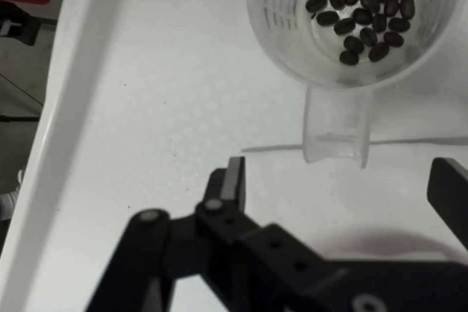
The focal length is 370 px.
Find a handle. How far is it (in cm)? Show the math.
Position in the image: (337, 108)
Edge pixels: (304, 123), (369, 128)
Size in pixels = √((369 - 304)² + (128 - 123)²) = 65 px
True size ≈ 4.1 cm
Distance = focal length · true size / size in pixels = 370 · 4.1 / 65 = 23.3 cm
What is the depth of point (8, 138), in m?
1.35
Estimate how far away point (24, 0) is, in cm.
39.5
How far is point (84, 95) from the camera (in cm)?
28.3
